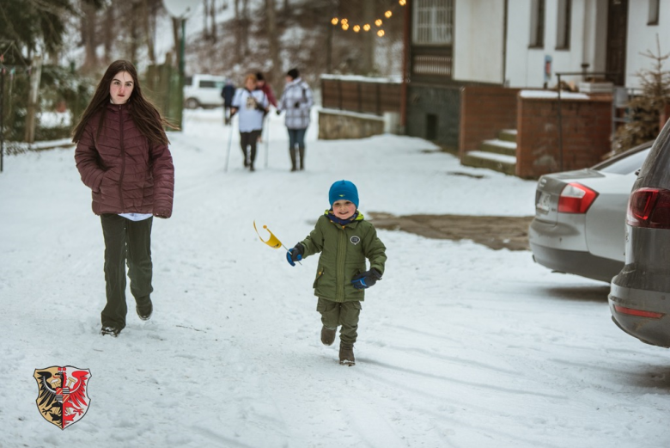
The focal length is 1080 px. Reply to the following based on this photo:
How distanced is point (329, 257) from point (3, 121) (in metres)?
10.5

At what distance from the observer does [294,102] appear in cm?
1894

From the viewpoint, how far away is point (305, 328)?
25.6ft

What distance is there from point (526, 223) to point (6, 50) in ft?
27.3

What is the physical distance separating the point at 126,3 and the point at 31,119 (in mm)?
44202

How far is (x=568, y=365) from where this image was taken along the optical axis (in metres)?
6.78

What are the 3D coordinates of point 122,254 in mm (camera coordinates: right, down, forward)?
(-1368, 199, 6930)

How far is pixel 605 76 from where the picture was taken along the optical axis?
1936 centimetres

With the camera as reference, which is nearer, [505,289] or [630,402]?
[630,402]

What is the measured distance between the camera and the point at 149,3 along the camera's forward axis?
78.0 meters

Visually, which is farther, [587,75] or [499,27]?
[499,27]

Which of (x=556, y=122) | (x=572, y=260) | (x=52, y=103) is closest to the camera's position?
(x=572, y=260)

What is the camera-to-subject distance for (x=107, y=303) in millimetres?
6891

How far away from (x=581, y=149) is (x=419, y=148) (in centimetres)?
800

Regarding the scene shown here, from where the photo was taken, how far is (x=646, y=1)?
17703mm

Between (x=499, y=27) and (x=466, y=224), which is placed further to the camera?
(x=499, y=27)

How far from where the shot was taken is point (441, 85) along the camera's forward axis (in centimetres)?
2733

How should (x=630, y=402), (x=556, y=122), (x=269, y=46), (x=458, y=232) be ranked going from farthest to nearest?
(x=269, y=46)
(x=556, y=122)
(x=458, y=232)
(x=630, y=402)

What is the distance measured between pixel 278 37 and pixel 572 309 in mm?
64553

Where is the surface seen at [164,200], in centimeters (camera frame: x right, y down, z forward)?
(-107, -15, 677)

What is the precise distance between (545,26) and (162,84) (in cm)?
999

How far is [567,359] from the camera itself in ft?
22.7

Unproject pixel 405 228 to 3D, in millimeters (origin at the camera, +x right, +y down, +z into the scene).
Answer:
(855, 52, 13000)
